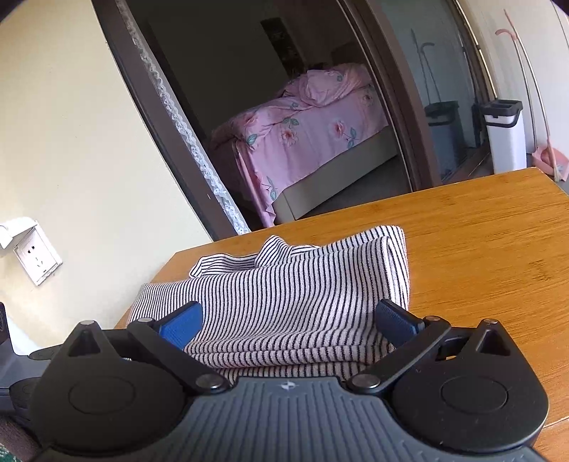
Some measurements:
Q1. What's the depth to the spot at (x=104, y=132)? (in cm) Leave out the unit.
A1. 37.8

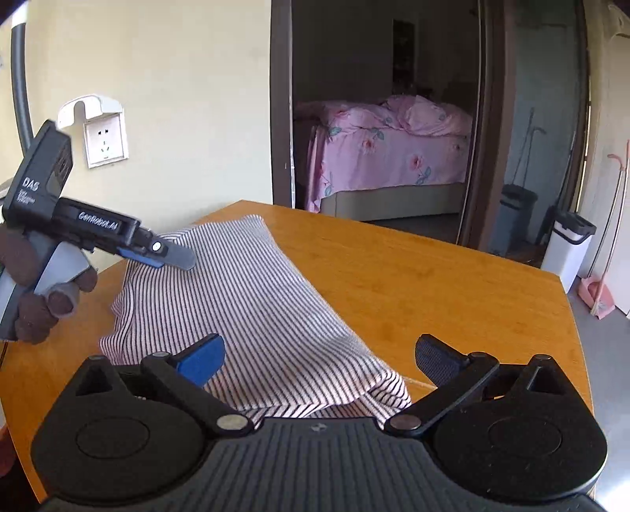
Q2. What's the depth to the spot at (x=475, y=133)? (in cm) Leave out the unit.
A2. 88.0

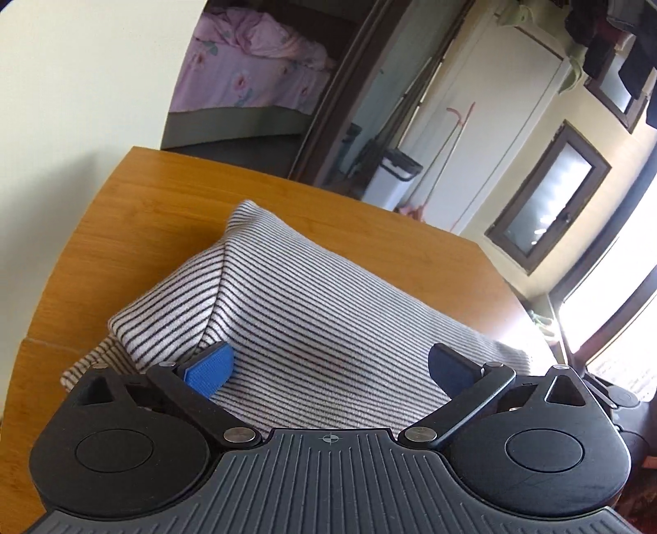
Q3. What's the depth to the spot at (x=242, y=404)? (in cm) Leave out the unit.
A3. 12.4

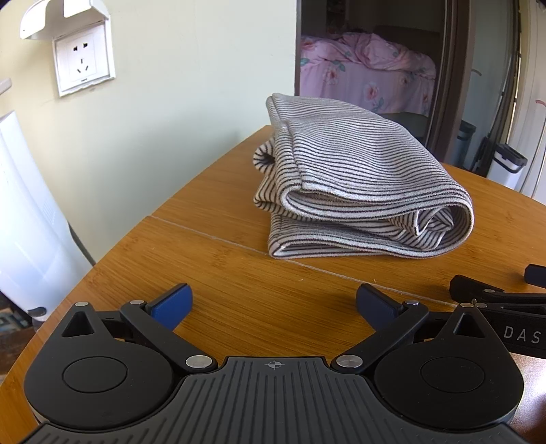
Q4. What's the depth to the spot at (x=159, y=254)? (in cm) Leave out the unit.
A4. 17.7

